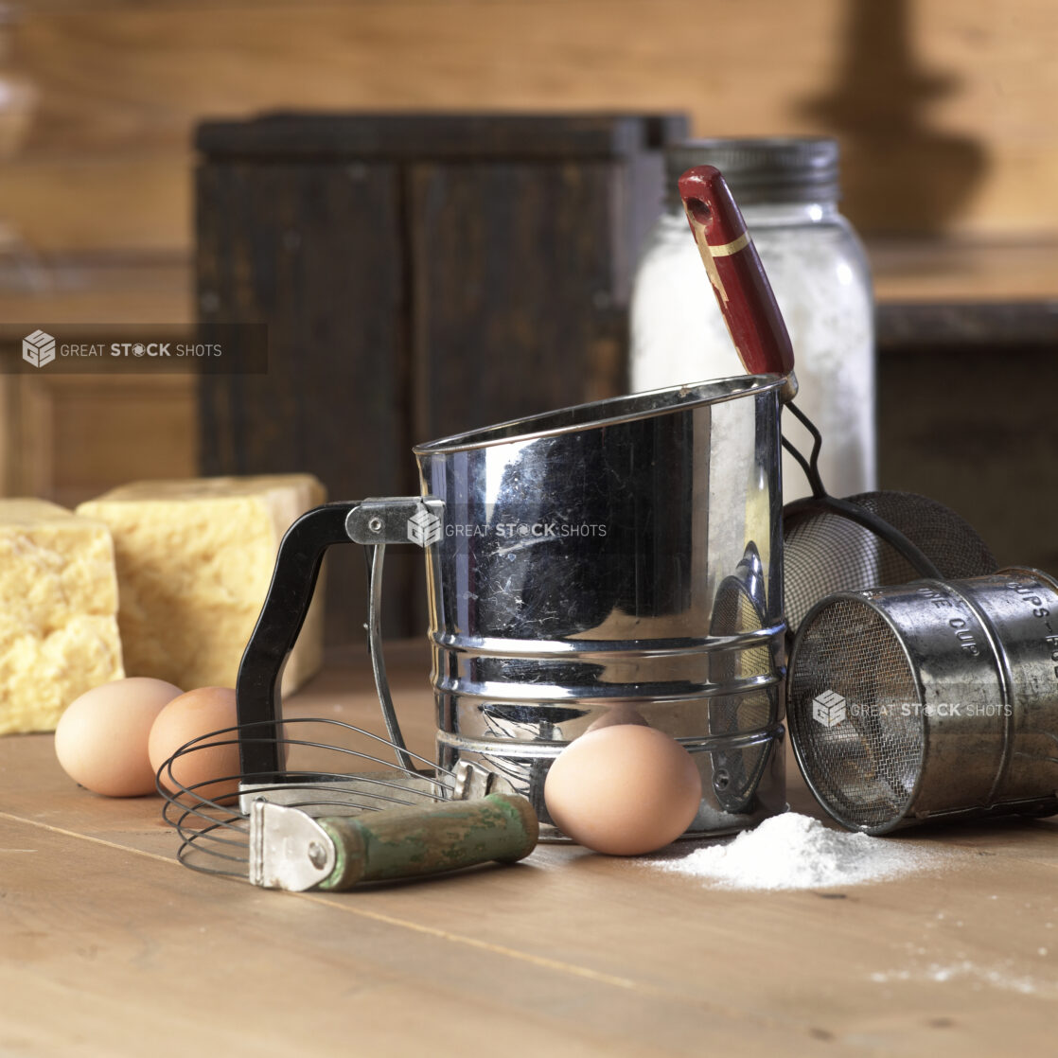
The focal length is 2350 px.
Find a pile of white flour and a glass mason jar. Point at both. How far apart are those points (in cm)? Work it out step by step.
Pile of white flour: at (800, 858), depth ≈ 77.5 cm
Glass mason jar: at (798, 287), depth ≈ 102.6 cm
Gap across the image ≈ 21.6 cm
Depth gap = 102.6 - 77.5 = 25.1 cm
Straight-line distance = sqrt(gap across the image^2 + depth gap^2) = sqrt(21.6^2 + 25.1^2) = 33.1 cm
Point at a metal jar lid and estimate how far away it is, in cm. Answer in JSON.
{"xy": [761, 167], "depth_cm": 102.3}
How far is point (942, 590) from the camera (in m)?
0.81
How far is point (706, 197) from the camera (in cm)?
84.4
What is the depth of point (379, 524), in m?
0.81
